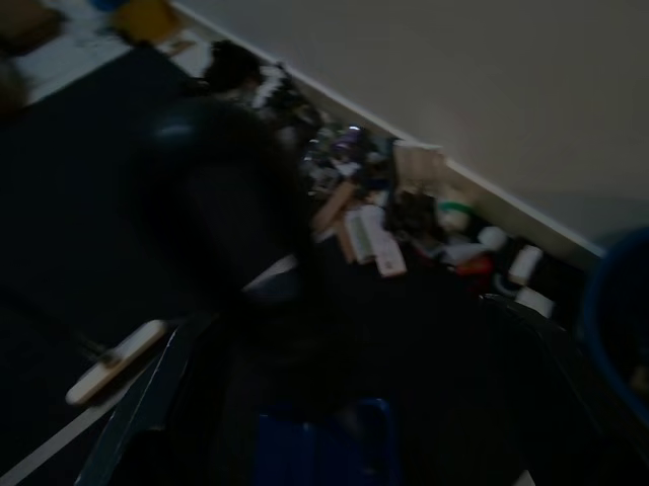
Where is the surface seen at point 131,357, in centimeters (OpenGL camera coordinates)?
(-32.7, -20.2, -69.9)

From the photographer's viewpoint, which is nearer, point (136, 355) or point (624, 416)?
point (624, 416)

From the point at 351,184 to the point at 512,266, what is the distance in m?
0.342

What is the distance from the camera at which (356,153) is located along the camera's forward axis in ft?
2.847

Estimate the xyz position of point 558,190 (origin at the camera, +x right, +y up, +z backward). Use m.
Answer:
(0.347, 0.072, -0.602)

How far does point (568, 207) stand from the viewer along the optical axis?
23.90 inches

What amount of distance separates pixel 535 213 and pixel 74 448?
0.870 meters

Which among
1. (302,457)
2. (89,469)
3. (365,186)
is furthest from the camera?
(365,186)

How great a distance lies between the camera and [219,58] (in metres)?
1.089

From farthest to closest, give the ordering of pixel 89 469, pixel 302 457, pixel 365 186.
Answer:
pixel 365 186, pixel 302 457, pixel 89 469

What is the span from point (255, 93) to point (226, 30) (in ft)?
0.886

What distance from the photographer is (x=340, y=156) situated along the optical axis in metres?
0.885

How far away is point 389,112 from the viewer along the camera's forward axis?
2.684 ft

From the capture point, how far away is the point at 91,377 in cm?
68.9

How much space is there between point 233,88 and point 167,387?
115.6 cm

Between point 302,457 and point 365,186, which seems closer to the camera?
point 302,457

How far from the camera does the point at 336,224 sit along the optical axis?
0.827m

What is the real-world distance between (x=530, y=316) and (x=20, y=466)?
35.73 inches

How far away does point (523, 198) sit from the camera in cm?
67.3

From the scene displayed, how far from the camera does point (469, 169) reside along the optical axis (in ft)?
2.420

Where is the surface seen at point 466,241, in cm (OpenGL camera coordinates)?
(25.7, -0.3, -73.4)

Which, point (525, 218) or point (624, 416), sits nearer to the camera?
point (624, 416)

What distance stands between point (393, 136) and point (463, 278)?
0.322 metres
